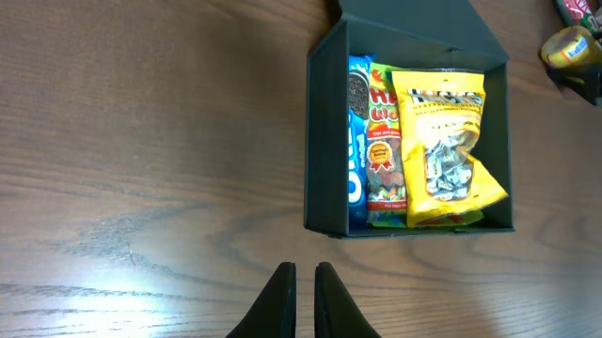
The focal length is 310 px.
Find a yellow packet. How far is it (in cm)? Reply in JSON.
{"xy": [452, 186], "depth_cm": 30.6}
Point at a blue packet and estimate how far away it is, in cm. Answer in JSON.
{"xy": [358, 89], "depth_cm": 29.1}
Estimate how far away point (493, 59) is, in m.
0.320
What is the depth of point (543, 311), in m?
0.427
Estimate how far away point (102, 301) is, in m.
0.242
